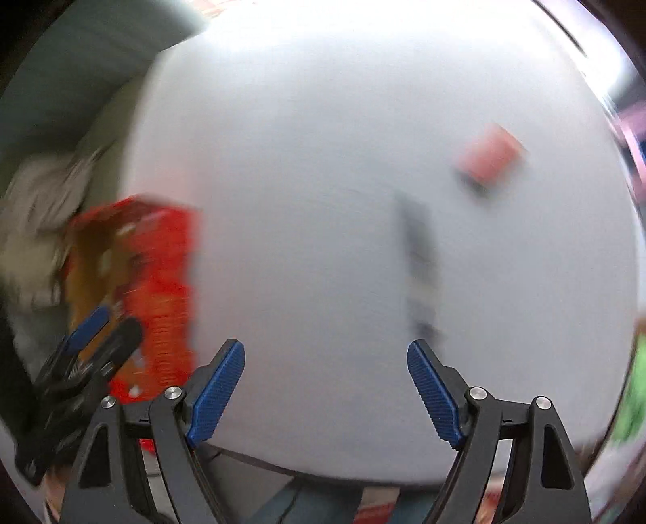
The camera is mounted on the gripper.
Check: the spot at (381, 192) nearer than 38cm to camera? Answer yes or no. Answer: yes
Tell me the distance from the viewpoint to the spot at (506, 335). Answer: 18.2cm
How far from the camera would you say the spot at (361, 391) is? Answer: 21.7cm
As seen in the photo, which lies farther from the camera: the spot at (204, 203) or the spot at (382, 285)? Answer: the spot at (204, 203)
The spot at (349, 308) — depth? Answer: 21.7cm
